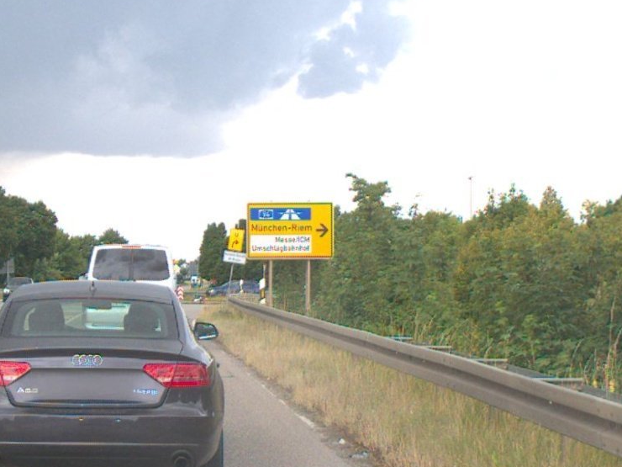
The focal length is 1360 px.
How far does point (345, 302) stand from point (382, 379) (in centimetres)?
1409

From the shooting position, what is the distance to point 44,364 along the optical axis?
8134 mm

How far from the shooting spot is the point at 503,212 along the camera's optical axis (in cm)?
5664

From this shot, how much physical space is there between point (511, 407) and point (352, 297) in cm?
1897

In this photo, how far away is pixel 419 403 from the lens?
525 inches

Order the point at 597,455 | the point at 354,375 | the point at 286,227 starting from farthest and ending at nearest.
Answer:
1. the point at 286,227
2. the point at 354,375
3. the point at 597,455

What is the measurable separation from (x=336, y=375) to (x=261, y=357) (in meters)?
4.75

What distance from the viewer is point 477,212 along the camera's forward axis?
189 ft

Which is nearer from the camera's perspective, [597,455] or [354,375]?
[597,455]

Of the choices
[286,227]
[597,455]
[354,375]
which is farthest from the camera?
[286,227]

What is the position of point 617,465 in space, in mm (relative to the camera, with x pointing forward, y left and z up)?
(8451, -1830, -1334)

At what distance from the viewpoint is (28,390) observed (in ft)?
26.9

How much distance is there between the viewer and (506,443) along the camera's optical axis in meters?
9.87

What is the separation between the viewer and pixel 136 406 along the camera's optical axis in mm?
8346

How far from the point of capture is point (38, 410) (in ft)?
26.7

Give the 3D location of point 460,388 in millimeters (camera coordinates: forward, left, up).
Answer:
(11903, -1268, -1269)

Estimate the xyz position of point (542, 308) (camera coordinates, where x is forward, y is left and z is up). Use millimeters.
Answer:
(17353, -2858, -891)

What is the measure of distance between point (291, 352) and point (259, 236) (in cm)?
1704

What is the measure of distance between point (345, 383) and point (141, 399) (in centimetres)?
706

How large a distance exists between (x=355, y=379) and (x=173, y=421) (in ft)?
24.8

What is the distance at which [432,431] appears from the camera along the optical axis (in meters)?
11.2

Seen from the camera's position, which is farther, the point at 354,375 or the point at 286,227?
the point at 286,227
